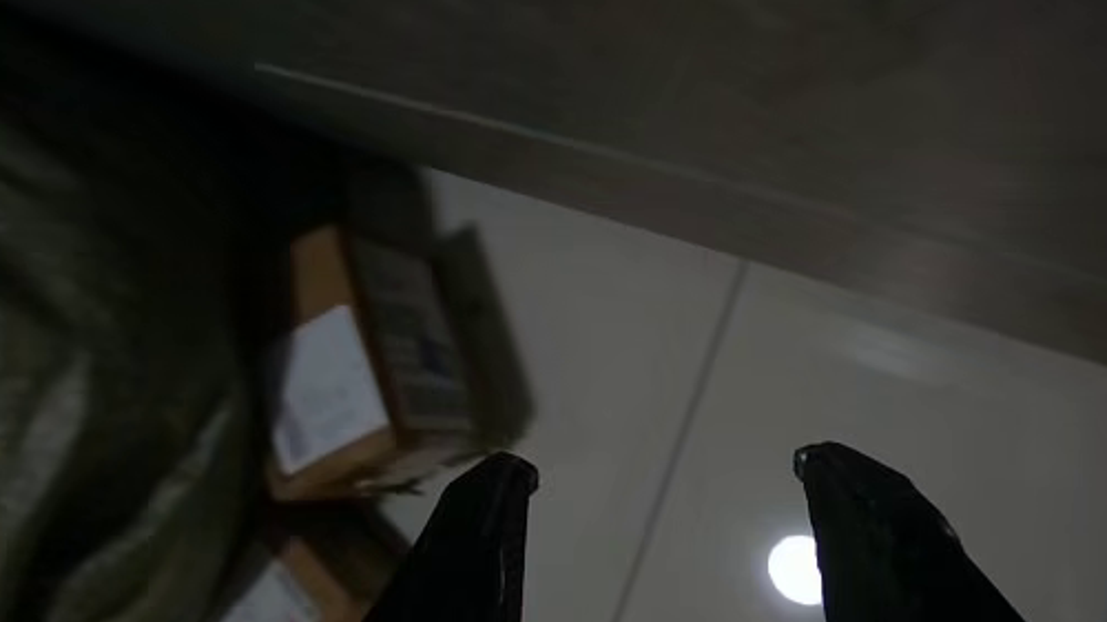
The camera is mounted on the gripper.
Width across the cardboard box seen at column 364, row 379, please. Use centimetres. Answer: 15.1 centimetres
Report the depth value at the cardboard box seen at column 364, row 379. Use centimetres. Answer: 65.4 centimetres
